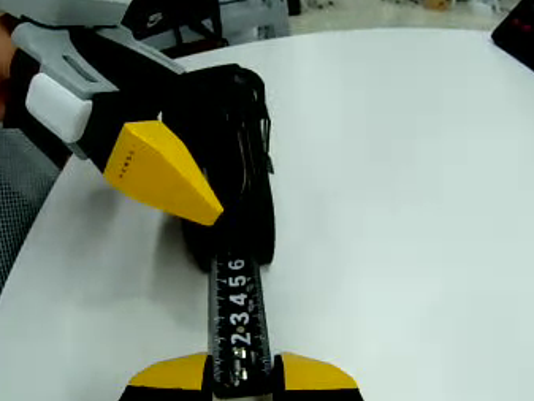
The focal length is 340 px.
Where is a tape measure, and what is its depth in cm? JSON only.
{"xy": [241, 351], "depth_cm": 11.9}
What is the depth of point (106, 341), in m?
0.150
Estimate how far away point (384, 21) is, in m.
2.821
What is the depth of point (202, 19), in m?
0.938
